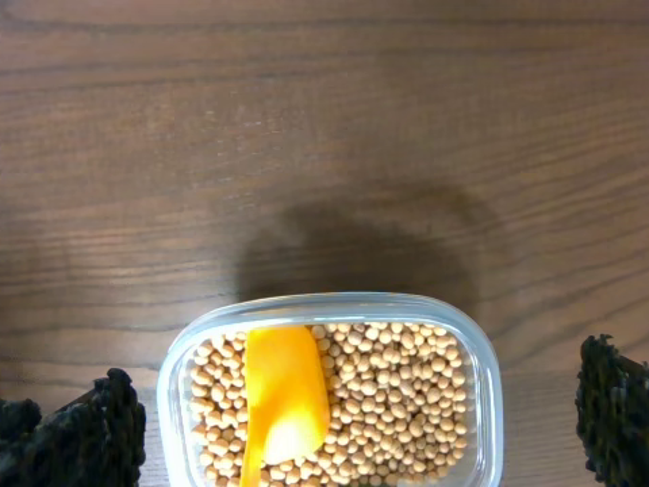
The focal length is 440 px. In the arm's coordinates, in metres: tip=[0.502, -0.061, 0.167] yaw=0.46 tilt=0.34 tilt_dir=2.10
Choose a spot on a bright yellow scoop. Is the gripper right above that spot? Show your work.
Bright yellow scoop: pixel (285, 387)
Spot straight below the gripper: (350, 297)
Offset right in the picture ≈ -0.027 m
Offset up in the picture ≈ -0.039 m
Picture right, in the arm's axes = (cos(yaw), sin(yaw)) = (cos(0.46), sin(0.46)) = (0.896, 0.444)
Picture up, in the arm's axes = (-sin(yaw), cos(yaw)) = (-0.444, 0.896)
Move = offset right × picture right + offset up × picture up = -0.027 × (0.896, 0.444) + (-0.039) × (-0.444, 0.896) = (-0.007, -0.047) m
Goal = tip + move = (0.502, -0.061) + (-0.007, -0.047) = (0.495, -0.108) m
Distance to move = √((-0.007)² + (-0.047)²) = 0.048 m
Lined up (within 0.02 m)? 0.048 ≥ 0.02, so no
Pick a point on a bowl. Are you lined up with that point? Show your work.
Bowl: pixel (298, 310)
Spot straight below the gripper: (350, 297)
Offset right in the picture ≈ -0.023 m
Offset up in the picture ≈ -0.006 m
Picture right, in the arm's axes = (cos(yaw), sin(yaw)) = (cos(0.46), sin(0.46)) = (0.896, 0.444)
Picture up, in the arm's axes = (-sin(yaw), cos(yaw)) = (-0.444, 0.896)
Move = offset right × picture right + offset up × picture up = -0.023 × (0.896, 0.444) + (-0.006) × (-0.444, 0.896) = (-0.018, -0.016) m
Goal = tip + move = (0.502, -0.061) + (-0.018, -0.016) = (0.484, -0.077) m
Distance to move = √((-0.018)² + (-0.016)²) = 0.024 m
Lined up (within 0.02 m)? 0.024 ≥ 0.02, so no
